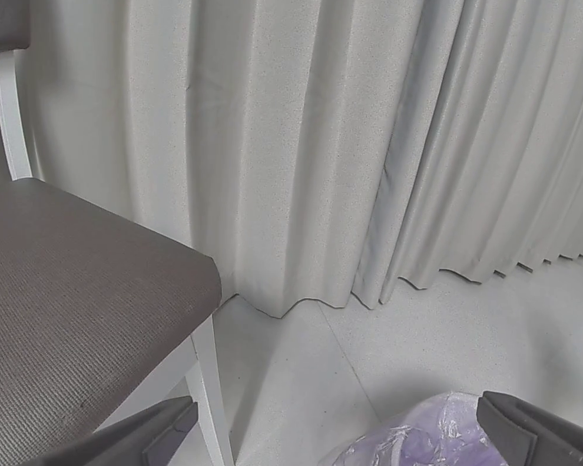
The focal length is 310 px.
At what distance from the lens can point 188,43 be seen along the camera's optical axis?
0.40 m

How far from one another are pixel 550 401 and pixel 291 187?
85.7 cm

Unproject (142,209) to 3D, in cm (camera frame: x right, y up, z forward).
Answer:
(-31.4, 5.1, 61.6)

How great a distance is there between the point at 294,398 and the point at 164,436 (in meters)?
0.58

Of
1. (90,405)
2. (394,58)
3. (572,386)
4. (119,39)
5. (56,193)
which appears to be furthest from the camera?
(572,386)

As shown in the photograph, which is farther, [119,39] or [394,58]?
[394,58]

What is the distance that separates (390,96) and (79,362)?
23.33 inches

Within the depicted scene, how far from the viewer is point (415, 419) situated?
322 mm

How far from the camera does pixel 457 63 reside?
0.51 metres

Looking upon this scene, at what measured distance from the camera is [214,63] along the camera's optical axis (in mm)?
462

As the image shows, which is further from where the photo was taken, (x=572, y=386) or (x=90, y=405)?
(x=572, y=386)

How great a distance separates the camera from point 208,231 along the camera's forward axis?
0.62 metres

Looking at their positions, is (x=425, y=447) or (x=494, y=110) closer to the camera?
(x=425, y=447)

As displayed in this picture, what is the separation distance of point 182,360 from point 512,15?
89.7 cm

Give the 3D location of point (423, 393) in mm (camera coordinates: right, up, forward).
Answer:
(297, -370, 601)

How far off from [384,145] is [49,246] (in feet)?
1.85

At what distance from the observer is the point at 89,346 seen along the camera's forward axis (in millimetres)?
146

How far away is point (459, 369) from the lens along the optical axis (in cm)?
65.9

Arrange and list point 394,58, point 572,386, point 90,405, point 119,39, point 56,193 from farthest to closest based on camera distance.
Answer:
point 572,386 > point 394,58 > point 119,39 > point 56,193 > point 90,405

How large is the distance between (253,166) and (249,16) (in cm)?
28.2

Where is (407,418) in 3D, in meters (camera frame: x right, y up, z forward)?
(0.140, -0.233, 0.321)

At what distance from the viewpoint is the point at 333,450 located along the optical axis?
482 millimetres

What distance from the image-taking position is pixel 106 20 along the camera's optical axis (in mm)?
397
